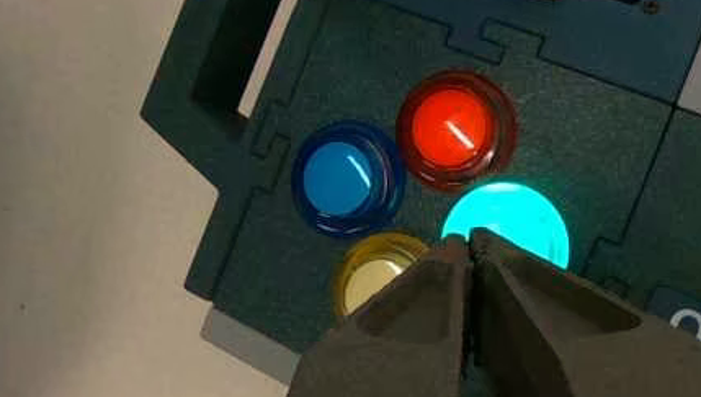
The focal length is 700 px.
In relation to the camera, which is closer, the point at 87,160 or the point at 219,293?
the point at 219,293

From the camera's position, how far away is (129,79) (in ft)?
1.08

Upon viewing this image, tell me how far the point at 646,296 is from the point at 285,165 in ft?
0.34

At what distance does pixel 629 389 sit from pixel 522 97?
0.12 meters

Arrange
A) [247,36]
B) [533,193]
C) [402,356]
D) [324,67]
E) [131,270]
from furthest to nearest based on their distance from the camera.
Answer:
[131,270] → [247,36] → [324,67] → [533,193] → [402,356]

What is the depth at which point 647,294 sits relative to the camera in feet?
0.55

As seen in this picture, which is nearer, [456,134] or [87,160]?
[456,134]

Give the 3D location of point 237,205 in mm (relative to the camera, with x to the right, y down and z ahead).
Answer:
(-32, 1, 210)

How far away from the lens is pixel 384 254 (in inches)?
7.39

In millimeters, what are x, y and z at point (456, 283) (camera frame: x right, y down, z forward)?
(17, 13, 107)

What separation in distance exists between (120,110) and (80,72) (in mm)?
31

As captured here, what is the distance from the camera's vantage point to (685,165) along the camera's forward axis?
0.16 m

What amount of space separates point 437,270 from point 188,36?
13.8 centimetres

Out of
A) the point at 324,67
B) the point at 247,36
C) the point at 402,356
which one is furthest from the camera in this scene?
the point at 247,36

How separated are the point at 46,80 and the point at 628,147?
28.6 centimetres

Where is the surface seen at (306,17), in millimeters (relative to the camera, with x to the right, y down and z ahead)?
(-13, -54, 204)

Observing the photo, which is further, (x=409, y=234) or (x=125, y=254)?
(x=125, y=254)

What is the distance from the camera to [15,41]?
0.36 metres

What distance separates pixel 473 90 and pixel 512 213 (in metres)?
0.03

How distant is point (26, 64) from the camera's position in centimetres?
35.6

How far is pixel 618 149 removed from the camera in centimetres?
17.0

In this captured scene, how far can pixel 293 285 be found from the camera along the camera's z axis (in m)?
0.20

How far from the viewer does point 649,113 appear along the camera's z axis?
0.548ft
